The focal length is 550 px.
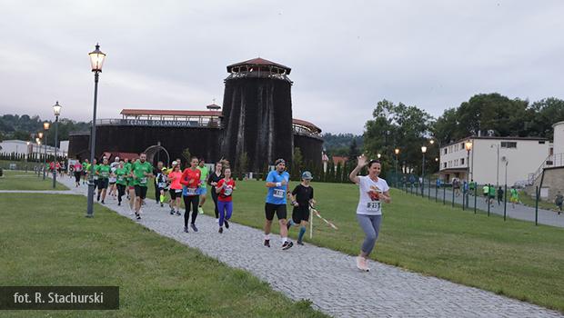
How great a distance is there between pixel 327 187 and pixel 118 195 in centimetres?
2716

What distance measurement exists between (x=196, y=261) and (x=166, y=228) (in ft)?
18.1

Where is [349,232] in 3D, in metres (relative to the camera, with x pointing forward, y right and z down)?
(16.66, 2.04, 2.21)

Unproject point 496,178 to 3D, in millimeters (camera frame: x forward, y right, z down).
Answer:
(74500, 28876, 2636)

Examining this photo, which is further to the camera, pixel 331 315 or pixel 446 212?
pixel 446 212

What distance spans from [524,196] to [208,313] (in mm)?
52800

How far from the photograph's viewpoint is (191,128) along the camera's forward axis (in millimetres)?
74500

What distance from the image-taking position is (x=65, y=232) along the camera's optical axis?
41.0 feet

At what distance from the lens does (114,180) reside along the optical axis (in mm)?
25062

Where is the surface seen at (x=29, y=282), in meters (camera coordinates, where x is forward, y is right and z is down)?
(7.20, -3.29, 1.60)

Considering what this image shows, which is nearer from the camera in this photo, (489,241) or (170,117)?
(489,241)

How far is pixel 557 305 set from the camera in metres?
7.17

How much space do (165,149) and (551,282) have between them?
210 ft

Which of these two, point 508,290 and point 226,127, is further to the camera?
point 226,127

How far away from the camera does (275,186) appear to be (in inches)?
452

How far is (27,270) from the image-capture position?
26.0 feet

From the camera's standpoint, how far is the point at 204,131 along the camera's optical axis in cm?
7456

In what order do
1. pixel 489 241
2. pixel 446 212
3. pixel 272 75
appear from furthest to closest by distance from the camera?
pixel 272 75
pixel 446 212
pixel 489 241

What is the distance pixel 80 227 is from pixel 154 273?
6.18 metres

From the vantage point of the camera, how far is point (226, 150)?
236 feet

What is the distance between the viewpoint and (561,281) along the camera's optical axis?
10289 millimetres

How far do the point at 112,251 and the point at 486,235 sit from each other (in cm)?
1328

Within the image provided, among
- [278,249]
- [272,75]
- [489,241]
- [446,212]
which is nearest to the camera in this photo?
[278,249]
